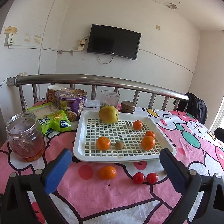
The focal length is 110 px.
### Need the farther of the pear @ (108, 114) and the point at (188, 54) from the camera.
point at (188, 54)

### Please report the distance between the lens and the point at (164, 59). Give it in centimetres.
156.0

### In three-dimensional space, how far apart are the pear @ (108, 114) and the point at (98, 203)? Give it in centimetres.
28.6

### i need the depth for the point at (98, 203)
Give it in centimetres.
15.4

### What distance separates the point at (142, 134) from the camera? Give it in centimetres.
39.0

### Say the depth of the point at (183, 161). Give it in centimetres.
28.8

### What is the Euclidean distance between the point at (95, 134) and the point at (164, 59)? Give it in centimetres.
187.8

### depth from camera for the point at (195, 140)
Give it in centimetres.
42.1

